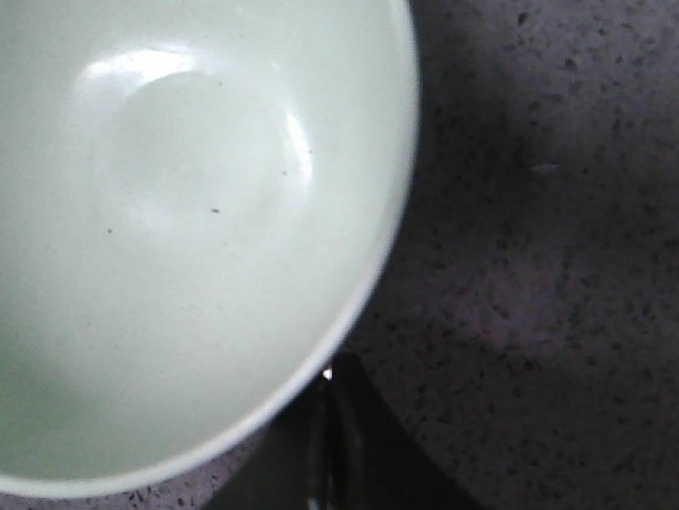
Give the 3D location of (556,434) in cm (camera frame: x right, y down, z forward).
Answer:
(5.0, 4.1, 13.9)

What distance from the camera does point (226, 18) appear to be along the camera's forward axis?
14.5cm

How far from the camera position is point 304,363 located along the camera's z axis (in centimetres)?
9.6

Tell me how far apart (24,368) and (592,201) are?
13.7 centimetres

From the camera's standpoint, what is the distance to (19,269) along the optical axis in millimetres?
147

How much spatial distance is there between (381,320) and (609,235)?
0.057 m

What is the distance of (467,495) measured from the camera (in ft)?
0.230

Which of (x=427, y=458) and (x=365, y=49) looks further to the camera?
(x=365, y=49)

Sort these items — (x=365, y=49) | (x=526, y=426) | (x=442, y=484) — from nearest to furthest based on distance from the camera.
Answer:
(x=442, y=484)
(x=365, y=49)
(x=526, y=426)

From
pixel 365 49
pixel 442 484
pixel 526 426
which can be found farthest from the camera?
pixel 526 426

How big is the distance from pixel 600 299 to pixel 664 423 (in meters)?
0.030

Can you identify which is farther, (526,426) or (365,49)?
(526,426)

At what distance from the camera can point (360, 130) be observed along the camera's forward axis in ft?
0.422

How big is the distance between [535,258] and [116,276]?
0.105 m

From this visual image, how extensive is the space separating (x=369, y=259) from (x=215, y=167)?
71 millimetres

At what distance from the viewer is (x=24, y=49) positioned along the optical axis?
14.7 cm

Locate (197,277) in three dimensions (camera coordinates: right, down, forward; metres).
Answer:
(-0.037, 0.006, 0.151)

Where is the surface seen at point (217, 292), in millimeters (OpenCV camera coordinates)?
(-31, 9, 148)

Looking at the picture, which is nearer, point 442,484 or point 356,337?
point 442,484

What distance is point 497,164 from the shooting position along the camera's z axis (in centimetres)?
14.5

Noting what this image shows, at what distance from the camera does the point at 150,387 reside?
0.430 feet

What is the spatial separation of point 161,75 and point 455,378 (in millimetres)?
108

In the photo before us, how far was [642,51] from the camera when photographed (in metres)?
0.140
